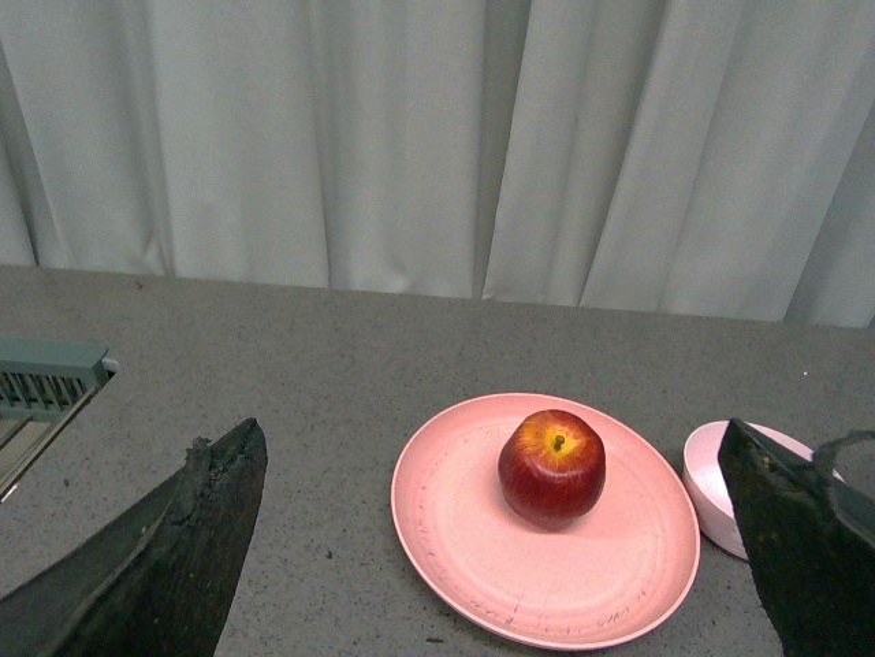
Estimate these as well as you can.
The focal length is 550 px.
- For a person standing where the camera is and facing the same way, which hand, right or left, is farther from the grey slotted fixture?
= right
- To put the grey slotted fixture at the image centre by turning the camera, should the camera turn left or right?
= left
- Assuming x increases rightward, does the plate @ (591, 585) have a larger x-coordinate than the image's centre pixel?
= yes
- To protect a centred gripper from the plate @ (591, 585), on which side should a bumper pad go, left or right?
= right
